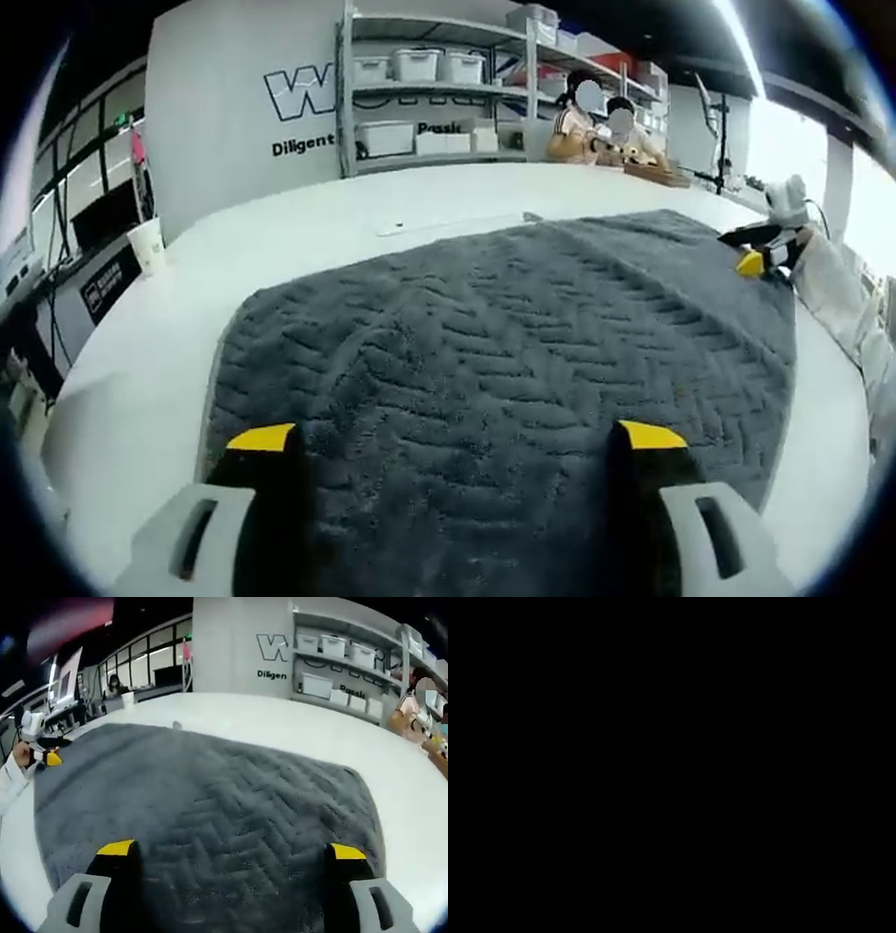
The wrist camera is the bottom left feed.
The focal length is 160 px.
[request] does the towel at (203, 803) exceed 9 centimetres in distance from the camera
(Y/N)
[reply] Y.
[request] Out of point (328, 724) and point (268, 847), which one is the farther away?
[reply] Point (328, 724).
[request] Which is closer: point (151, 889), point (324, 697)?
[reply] Point (151, 889).
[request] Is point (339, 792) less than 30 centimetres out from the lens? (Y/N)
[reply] Y.
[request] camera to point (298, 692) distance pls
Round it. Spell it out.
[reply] One hundred eighty-six centimetres.
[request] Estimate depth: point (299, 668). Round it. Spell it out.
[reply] One hundred ninety-three centimetres.
